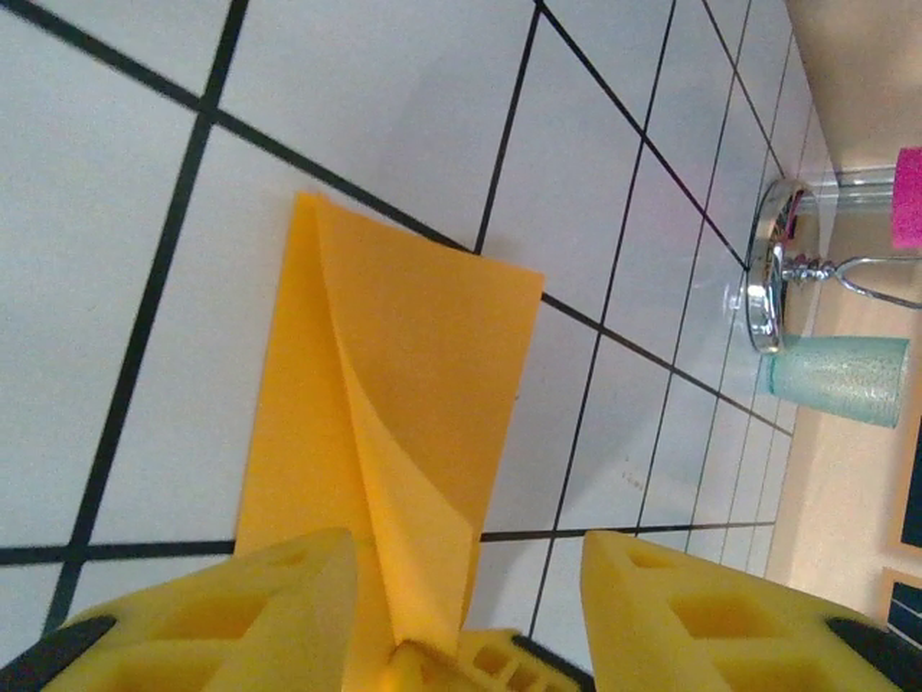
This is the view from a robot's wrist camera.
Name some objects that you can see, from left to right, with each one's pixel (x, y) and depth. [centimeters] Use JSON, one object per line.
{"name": "chrome metal stand", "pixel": [785, 273], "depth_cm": 45.0}
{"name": "teal glass cup", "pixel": [857, 378], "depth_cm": 46.7}

